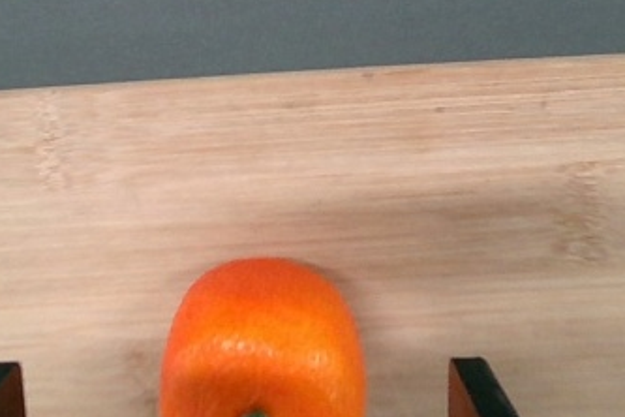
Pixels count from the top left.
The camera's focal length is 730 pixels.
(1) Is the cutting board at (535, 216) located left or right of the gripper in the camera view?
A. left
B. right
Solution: B.
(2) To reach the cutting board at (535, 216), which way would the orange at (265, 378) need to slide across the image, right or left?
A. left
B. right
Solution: B.
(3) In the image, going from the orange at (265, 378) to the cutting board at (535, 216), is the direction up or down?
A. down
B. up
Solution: B.
